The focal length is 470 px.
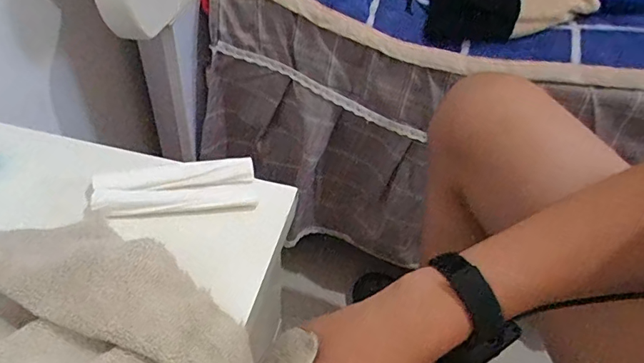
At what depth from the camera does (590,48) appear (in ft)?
1.86

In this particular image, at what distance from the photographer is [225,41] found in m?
0.60

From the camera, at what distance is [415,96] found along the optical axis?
1.963 feet

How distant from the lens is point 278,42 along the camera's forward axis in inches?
23.56

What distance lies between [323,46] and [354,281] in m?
0.46

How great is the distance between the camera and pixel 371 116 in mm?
620

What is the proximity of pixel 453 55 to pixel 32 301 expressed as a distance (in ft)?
1.64

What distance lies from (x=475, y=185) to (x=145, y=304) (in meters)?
0.32

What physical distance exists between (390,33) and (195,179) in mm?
327

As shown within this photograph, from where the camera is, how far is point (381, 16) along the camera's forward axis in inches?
23.15

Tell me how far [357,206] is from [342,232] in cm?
6.7

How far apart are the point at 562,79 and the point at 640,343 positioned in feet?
1.02

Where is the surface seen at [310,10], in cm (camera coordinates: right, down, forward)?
(-1.4, -21.0, 57.1)

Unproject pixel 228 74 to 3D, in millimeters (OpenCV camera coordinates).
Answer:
(-128, -146, 635)

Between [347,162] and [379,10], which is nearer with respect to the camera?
[379,10]

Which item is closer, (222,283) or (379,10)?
(222,283)

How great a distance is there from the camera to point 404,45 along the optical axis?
577 mm

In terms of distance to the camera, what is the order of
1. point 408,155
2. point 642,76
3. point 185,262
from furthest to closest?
1. point 408,155
2. point 642,76
3. point 185,262

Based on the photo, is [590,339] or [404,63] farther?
[404,63]

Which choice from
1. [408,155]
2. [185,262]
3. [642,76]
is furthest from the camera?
[408,155]

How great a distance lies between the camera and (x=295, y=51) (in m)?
0.60

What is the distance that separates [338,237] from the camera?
0.81m

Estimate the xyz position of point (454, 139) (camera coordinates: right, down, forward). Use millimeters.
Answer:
(133, -42, 466)
